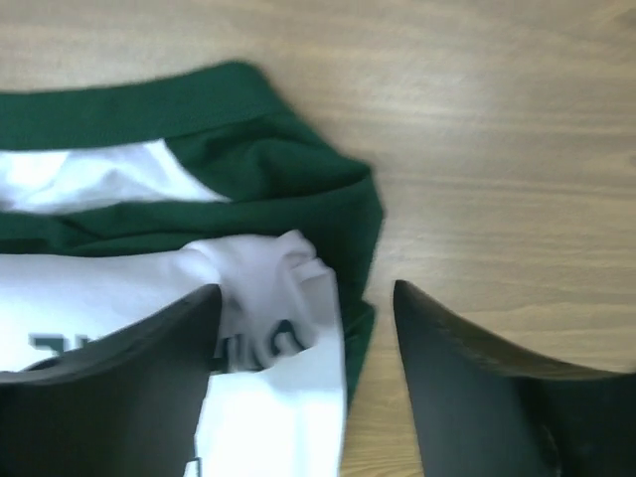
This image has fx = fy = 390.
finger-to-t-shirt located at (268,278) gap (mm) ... 17
